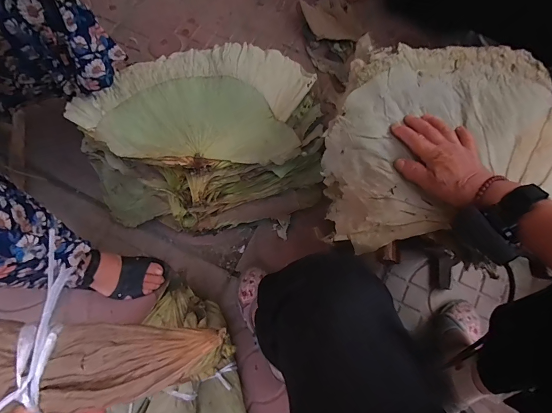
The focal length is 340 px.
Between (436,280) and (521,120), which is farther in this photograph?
(436,280)

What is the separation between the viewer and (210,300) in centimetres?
76.4

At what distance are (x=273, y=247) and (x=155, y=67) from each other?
0.49 m

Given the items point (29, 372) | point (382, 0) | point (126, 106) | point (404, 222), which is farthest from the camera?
point (382, 0)

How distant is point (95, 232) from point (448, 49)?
811mm

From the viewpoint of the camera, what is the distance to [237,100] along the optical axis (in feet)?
2.43

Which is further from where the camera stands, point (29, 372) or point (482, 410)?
point (482, 410)

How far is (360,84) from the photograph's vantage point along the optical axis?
532 millimetres

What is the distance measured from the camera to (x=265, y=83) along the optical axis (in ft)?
2.46

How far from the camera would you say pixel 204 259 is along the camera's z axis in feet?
2.59

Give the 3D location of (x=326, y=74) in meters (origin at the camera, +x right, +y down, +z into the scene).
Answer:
(0.139, -0.362, 0.939)

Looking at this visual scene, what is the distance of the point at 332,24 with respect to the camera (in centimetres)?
96.6

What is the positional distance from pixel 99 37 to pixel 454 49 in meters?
0.60

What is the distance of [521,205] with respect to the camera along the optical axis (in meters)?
0.37

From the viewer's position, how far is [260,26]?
1015 millimetres

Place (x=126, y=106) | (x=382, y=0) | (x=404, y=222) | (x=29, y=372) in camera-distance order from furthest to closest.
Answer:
1. (x=382, y=0)
2. (x=126, y=106)
3. (x=404, y=222)
4. (x=29, y=372)

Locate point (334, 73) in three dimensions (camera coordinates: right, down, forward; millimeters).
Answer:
(159, -363, 934)

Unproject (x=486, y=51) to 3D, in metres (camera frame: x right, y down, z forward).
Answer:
(0.345, -0.254, 0.563)

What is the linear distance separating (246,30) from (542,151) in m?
0.83

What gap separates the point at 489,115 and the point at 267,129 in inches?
15.27

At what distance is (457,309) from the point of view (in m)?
0.73

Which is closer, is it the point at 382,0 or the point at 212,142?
the point at 212,142

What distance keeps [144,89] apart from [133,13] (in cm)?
45.4
